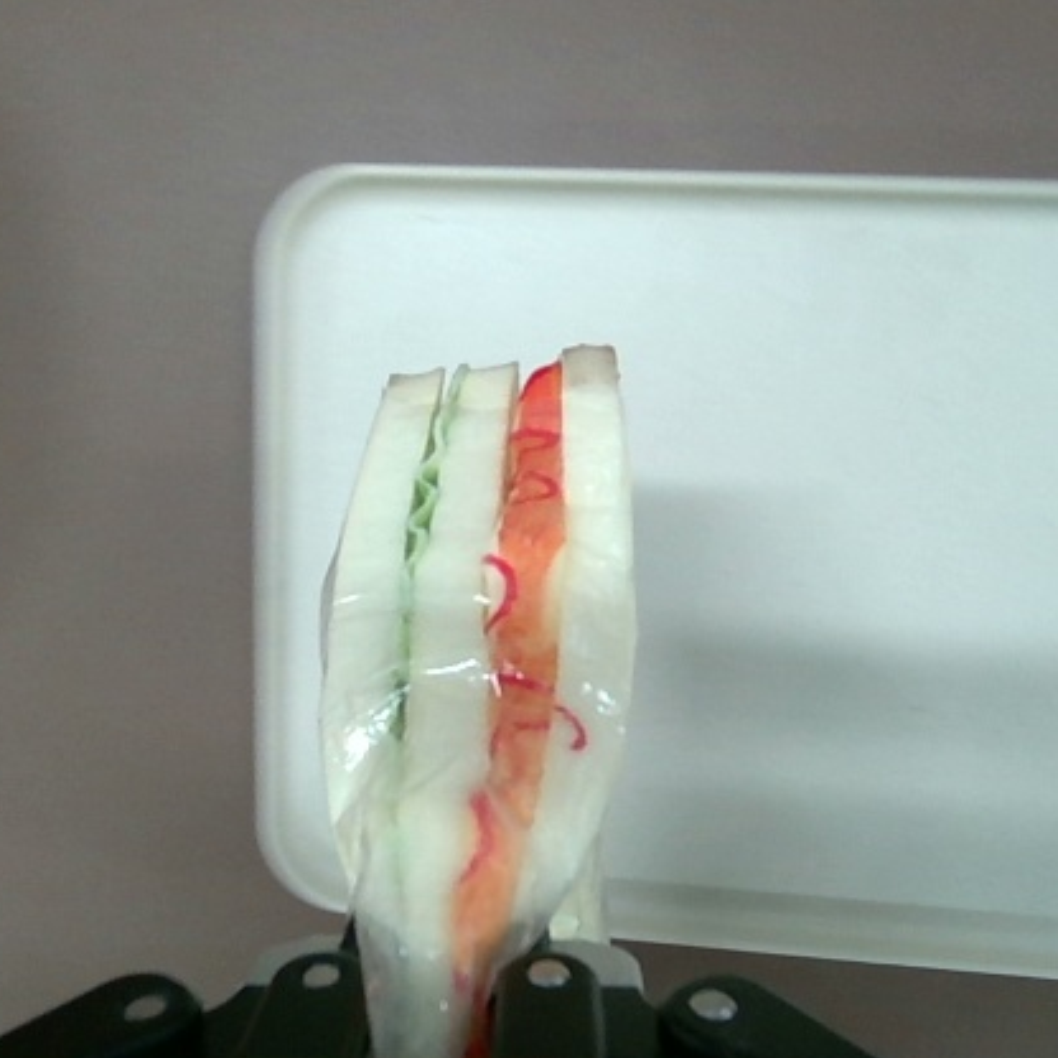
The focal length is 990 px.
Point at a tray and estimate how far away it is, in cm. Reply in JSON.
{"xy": [993, 466], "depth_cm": 32.7}
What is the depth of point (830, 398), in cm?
32.9
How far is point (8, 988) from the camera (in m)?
0.401
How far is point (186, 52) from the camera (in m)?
0.335
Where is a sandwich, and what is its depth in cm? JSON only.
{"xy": [484, 698], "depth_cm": 13.6}
